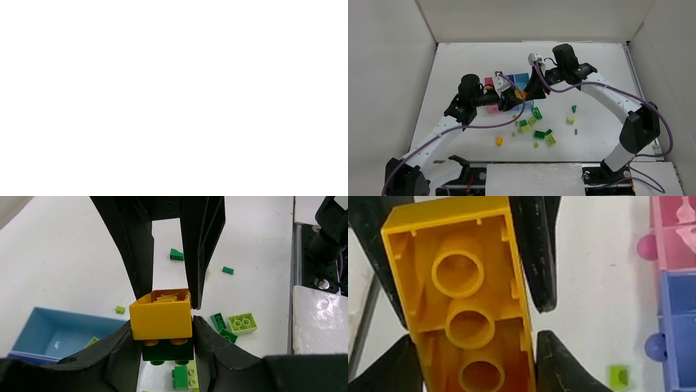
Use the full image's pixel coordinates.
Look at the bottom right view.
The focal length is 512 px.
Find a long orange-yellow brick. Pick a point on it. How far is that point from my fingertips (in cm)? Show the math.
Where the fingertips would meet: pixel (482, 344), depth ≈ 14.9 cm
Long orange-yellow brick: pixel (463, 303), depth ≈ 13.5 cm
Forward = object depth - fingertip depth = 13.5 - 14.9 = -1.4 cm
Right of the fingertips ≈ -0.4 cm
Down from the fingertips ≈ -1.3 cm
Total distance = √(forward² + right² + down²) = √((-1.4)² + (-0.4)² + (-1.3)²) = 2.0 cm
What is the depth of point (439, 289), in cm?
13.1
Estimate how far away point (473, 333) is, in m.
0.14
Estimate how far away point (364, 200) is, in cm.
13.7
